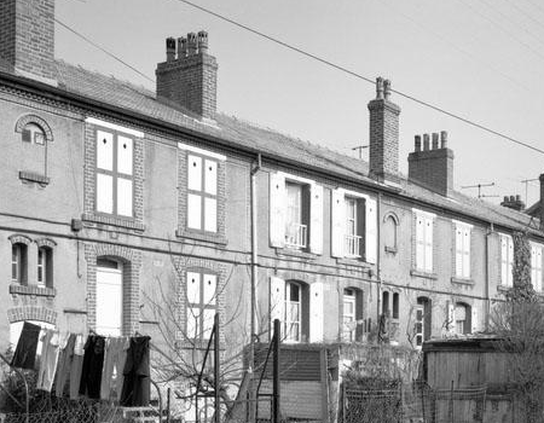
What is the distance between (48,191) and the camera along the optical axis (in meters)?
21.6

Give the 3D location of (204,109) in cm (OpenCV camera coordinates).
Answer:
(-189, -289, 2819)

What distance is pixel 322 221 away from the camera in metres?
30.0

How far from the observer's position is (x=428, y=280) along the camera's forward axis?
115ft

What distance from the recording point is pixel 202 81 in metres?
28.3

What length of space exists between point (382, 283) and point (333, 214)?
352cm

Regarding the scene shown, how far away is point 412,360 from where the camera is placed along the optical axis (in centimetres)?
2825

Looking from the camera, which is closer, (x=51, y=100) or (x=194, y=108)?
(x=51, y=100)

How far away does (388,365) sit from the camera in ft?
88.0

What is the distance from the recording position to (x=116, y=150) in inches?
923

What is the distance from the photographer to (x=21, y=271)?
21268 millimetres

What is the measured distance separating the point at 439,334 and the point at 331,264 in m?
7.16

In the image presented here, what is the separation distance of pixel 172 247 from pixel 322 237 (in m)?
6.57

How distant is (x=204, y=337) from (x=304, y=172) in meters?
6.36

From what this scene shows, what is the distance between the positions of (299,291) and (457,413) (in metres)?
6.68

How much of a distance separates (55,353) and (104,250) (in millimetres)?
4722

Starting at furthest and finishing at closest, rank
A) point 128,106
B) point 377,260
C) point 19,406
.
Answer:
point 377,260 → point 128,106 → point 19,406

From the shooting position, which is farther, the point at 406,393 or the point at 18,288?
the point at 406,393

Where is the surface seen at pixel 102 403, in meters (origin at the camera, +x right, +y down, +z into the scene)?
(-3.24, 3.65, 19.42)

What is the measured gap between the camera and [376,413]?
24124 millimetres

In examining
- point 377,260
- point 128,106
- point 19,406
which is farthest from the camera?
point 377,260

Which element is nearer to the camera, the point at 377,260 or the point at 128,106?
the point at 128,106

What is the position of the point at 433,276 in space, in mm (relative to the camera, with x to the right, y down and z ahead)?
(5741, 2300, 35356)
